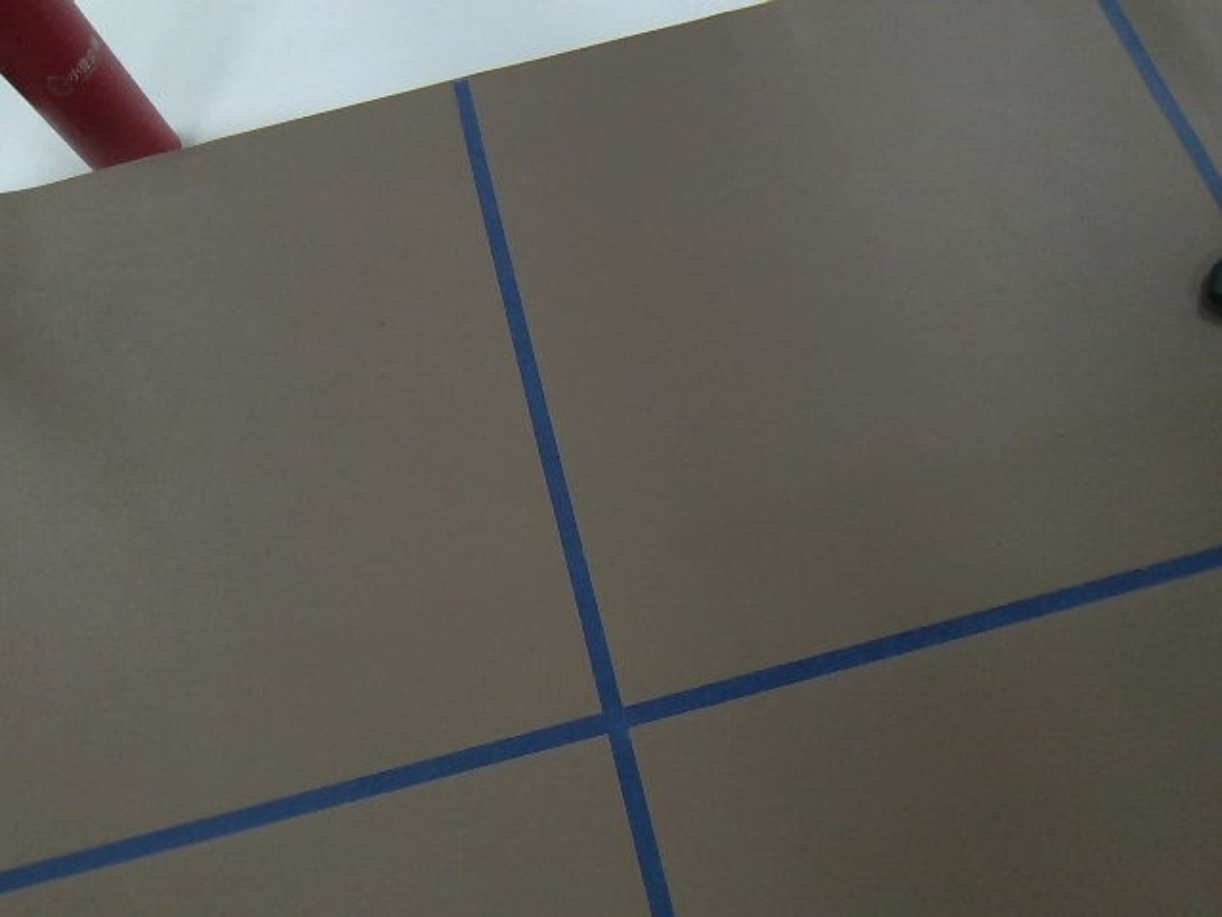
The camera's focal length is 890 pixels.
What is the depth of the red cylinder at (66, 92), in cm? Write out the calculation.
Actual size ≈ 5.3 cm
Opposite edges: (40, 113), (114, 56)
Size in pixels = √((114 - 40)² + (113 - 56)²) = 93 px
Distance = focal length · actual size / size in pixels = 890 · 5.3 / 93 = 50.7 cm
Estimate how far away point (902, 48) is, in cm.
53.8
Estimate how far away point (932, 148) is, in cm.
51.5
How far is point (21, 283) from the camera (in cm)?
51.9
